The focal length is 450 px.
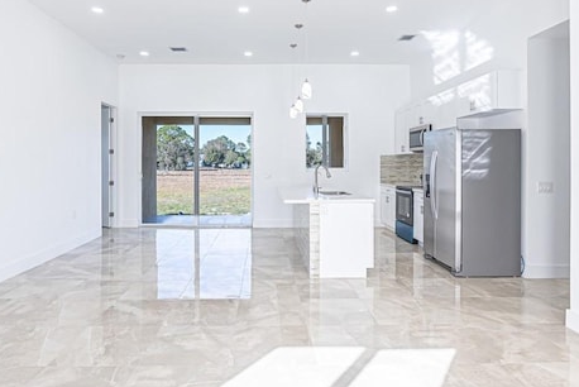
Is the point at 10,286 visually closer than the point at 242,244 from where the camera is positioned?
Yes

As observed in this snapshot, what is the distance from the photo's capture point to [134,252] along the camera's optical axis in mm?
6268

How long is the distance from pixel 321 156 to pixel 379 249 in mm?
2718

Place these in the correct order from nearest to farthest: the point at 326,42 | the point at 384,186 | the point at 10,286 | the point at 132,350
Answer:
the point at 132,350 < the point at 10,286 < the point at 326,42 < the point at 384,186

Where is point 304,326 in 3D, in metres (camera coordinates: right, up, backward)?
(0.10, -0.98, -3.44)

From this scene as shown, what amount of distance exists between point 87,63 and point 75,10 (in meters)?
1.65

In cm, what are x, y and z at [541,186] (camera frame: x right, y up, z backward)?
(271, 9, -503)

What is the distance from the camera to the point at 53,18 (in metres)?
5.53

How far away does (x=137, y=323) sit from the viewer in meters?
3.47

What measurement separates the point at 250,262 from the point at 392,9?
3.53 metres

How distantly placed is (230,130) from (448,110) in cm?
411

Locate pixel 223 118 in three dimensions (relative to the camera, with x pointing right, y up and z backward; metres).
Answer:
(-1.29, 1.46, -8.63)

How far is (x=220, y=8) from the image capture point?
524cm

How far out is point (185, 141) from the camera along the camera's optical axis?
341 inches

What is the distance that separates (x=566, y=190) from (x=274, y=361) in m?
4.00

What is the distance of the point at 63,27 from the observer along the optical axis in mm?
5849

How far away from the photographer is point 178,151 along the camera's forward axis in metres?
8.65

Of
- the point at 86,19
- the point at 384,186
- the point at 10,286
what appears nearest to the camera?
the point at 10,286

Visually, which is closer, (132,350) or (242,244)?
(132,350)

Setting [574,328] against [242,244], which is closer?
[574,328]

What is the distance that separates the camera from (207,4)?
5106 mm

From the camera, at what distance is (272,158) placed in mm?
8601

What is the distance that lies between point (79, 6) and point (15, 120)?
5.03ft
